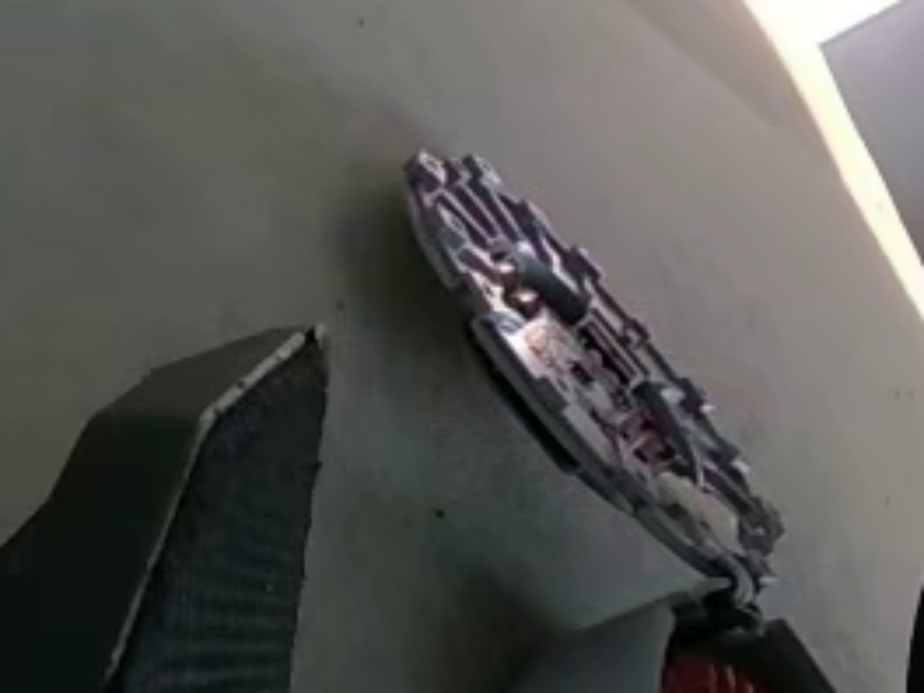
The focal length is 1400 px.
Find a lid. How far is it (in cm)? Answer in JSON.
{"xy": [593, 386], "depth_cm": 22.0}
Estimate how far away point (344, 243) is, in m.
0.221
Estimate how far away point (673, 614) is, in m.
0.201
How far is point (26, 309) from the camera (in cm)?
15.1
